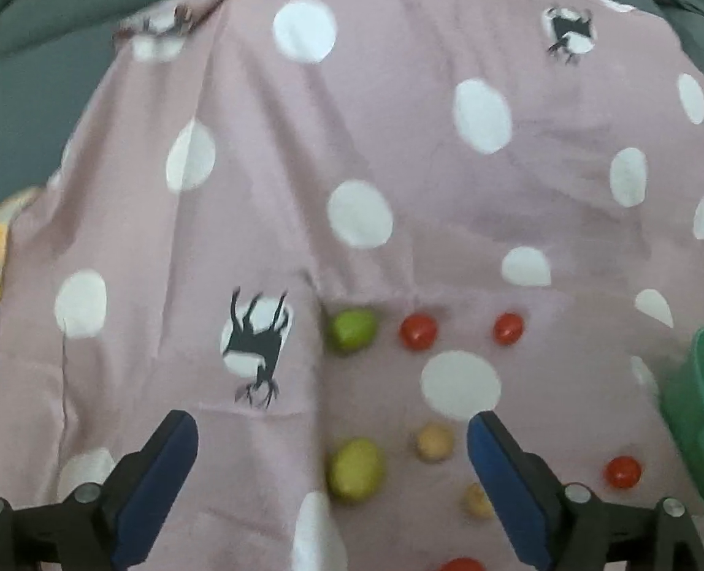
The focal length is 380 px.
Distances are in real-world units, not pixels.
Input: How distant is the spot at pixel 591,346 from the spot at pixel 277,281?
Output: ~29.9 cm
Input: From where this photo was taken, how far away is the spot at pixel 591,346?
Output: ~29.9 cm
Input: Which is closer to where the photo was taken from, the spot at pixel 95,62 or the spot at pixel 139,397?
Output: the spot at pixel 139,397
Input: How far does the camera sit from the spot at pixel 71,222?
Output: ~31.1 cm
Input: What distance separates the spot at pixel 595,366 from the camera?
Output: ~28.6 cm
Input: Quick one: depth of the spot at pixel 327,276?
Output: ~31.6 cm
